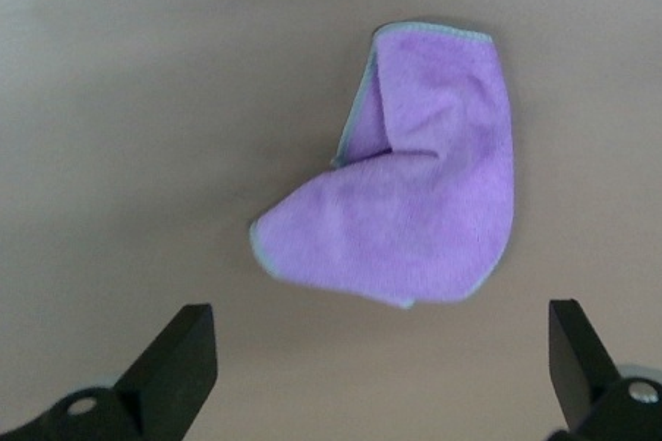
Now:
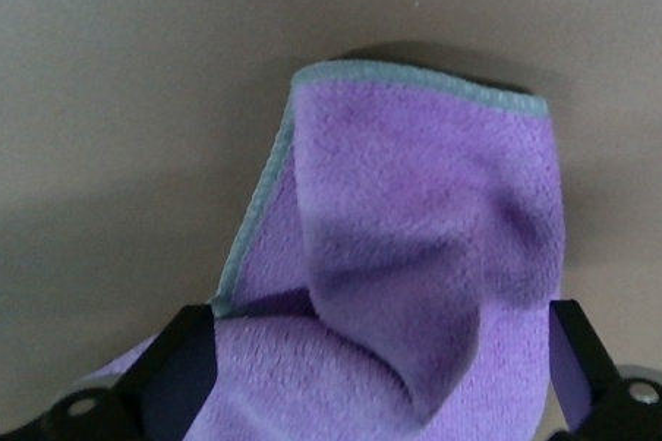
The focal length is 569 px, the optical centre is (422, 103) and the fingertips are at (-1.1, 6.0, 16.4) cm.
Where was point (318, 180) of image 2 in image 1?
[389, 76]
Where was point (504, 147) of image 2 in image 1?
[473, 58]
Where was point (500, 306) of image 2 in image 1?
[483, 138]
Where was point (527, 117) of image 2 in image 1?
[482, 43]
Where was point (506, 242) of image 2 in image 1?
[478, 102]
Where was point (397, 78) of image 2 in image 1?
[422, 29]
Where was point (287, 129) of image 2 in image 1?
[373, 56]
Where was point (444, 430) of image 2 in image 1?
[458, 220]
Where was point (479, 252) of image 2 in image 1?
[466, 109]
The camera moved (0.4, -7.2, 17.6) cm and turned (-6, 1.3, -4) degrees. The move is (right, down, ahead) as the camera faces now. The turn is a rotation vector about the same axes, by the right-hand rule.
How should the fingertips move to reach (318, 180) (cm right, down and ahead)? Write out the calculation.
In image 1: (389, 76)
Lens distortion: small
Corrected for the turn = (389, 76) rotated by (6, -1.3, 4) degrees = (380, 13)
Disparity in y = 13 - 180 = -167 px
Pixels from centre = 13 - 103 = -90 px
Depth = (focal length * move down - pixels from centre * move ahead) / disparity = (569 * (-7.2) - (-90) * 17.6) / (-167) = (-4096.8 - (-1584)) / (-167) = -2512.8 / (-167) = 15.0 cm
Right of the camera = (x - centre x) * depth / focal length = (318 - 422) * 15.0 / 569 = -2.7 cm
Down from the camera = (y - centre y) * depth / focal length = (180 - 103) * 15.0 / 569 = 2.0 cm
Offset = (right, down, depth) - fingertips = (-2.7, 2.0, 15.0) - (-1.1, 6.0, 16.4) = (-1.6, -4.0, -1.4) cm
Between the fingers? no
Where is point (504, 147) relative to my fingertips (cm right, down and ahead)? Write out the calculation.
In image 1: (473, 58)
Lens distortion: small
Corrected for the turn = (473, 58) rotated by (6, -1.3, 4) degrees = (466, 1)
Disparity in y = 1 - 147 = -146 px
Pixels from centre = 1 - 103 = -102 px
Depth = (focal length * move down - pixels from centre * move ahead) / disparity = (569 * (-7.2) - (-102) * 17.6) / (-146) = (-4096.8 - (-1795.2)) / (-146) = -2301.6 / (-146) = 15.8 cm
Right of the camera = (x - centre x) * depth / focal length = (504 - 422) * 15.8 / 569 = 2.3 cm
Down from the camera = (y - centre y) * depth / focal length = (147 - 103) * 15.8 / 569 = 1.2 cm
Offset = (right, down, depth) - fingertips = (2.3, 1.2, 15.8) - (-1.1, 6.0, 16.4) = (3.4, -4.8, -0.6) cm
Between the fingers? no
